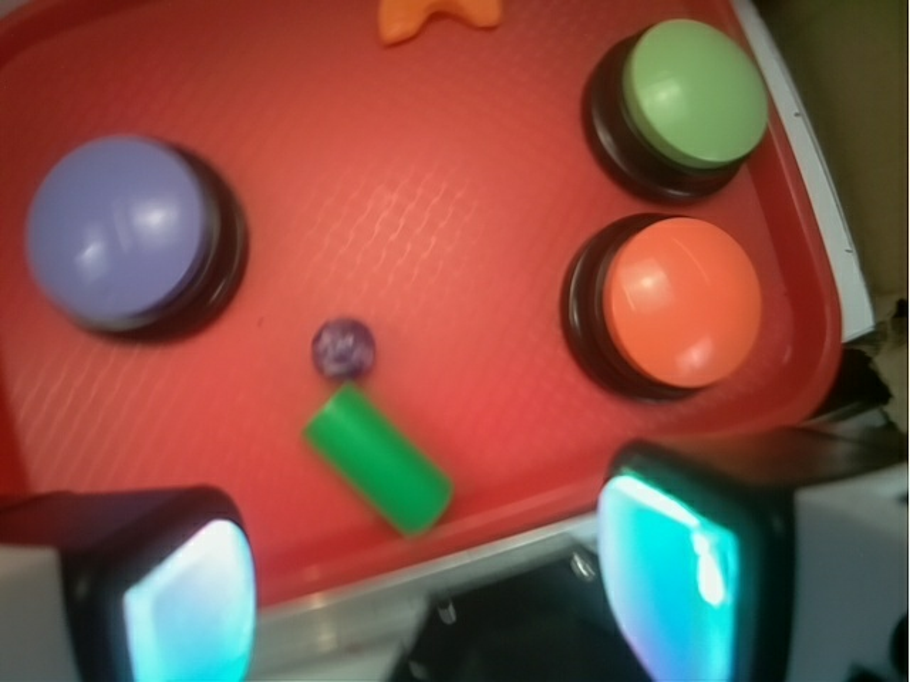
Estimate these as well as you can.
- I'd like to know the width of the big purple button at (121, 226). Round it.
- 3 inches
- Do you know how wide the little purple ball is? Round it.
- 1 inch
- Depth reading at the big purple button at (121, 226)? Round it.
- 7 inches
